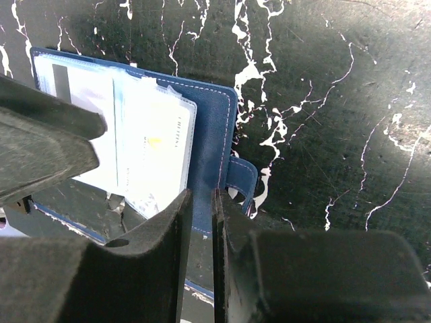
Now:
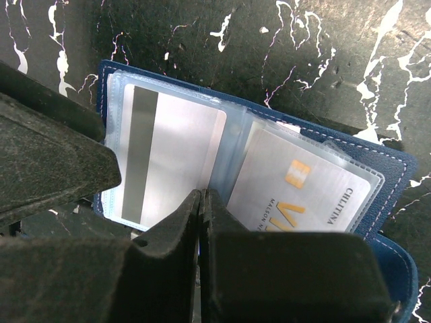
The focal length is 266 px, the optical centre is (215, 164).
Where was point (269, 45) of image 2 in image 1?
[162, 6]
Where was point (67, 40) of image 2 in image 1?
[28, 31]
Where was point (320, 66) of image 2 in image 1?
[202, 17]
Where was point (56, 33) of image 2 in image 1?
[20, 26]
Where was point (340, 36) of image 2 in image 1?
out of view
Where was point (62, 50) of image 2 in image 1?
[27, 40]
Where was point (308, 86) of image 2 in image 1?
[196, 36]
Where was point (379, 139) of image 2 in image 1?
[260, 73]
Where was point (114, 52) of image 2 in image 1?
[61, 34]
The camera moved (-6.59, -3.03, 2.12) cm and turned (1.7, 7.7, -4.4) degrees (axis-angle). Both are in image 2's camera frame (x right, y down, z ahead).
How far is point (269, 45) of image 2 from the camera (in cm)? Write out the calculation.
In image 1: (162, 6)
Lens distortion: small
Corrected for the turn = (162, 6) rotated by (-1.7, -7.7, 4.4) degrees = (137, 6)
Shift in x = 137 - 269 = -132 px
Pixels from centre = 137 - 215 = -78 px
Depth = (focal length * move right - pixels from centre * move ahead) / shift = (266 * (-6.59) - (-78) * 2.12) / (-132) = (-1752.94 - (-165.36)) / (-132) = -1587.58 / (-132) = 12.0 cm
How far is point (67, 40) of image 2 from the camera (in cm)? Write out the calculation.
In image 1: (28, 31)
Lens distortion: small
Corrected for the turn = (28, 31) rotated by (-1.7, -7.7, 4.4) degrees = (-15, 10)
Shift in x = -15 - 67 = -82 px
Pixels from centre = -15 - 215 = -230 px
Depth = (focal length * move right - pixels from centre * move ahead) / shift = (266 * (-6.59) - (-230) * 2.12) / (-82) = (-1752.94 - (-487.6)) / (-82) = -1265.34 / (-82) = 15.4 cm
